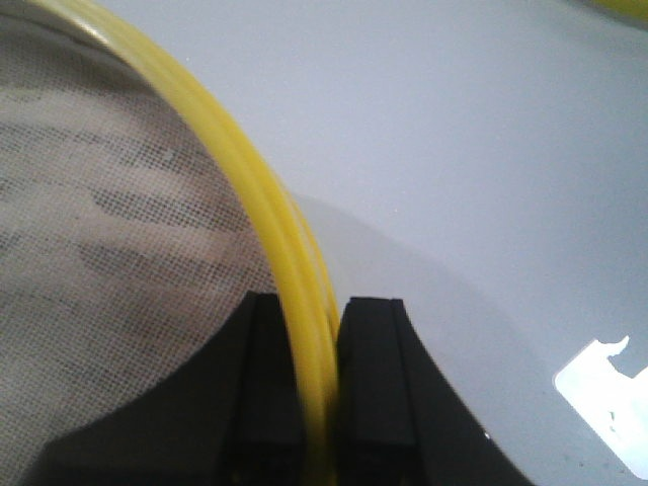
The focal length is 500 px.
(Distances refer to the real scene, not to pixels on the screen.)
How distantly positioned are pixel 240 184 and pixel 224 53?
0.641 ft

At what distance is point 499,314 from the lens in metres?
0.216

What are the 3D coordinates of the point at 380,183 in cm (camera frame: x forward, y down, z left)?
(23.8, -1.8, -2.7)

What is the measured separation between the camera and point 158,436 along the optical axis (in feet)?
0.215

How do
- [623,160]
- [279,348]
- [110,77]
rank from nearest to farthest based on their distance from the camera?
[279,348] < [110,77] < [623,160]

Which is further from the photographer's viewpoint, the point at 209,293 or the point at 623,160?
the point at 623,160

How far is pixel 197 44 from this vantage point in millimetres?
270

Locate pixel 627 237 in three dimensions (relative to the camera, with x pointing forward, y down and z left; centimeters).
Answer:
(21.7, 0.7, -13.1)

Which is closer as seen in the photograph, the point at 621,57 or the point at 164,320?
the point at 164,320

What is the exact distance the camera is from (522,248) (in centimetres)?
22.2

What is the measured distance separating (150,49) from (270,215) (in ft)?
0.156

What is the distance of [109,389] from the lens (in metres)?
0.145

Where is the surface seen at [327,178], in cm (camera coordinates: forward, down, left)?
(24.2, -2.0, -0.1)

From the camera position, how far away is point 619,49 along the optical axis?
23.8 cm

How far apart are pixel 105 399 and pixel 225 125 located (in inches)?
3.77

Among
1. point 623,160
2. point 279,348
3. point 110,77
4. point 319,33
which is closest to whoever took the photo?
point 279,348

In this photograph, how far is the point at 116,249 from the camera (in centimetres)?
14.6

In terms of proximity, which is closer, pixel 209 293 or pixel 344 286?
pixel 209 293

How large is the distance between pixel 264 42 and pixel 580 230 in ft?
0.594

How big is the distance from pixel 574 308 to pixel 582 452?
0.057 meters

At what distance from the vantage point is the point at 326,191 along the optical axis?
24.0 centimetres

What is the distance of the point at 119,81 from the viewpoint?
0.467 feet

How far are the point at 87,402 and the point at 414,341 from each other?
10.4 centimetres
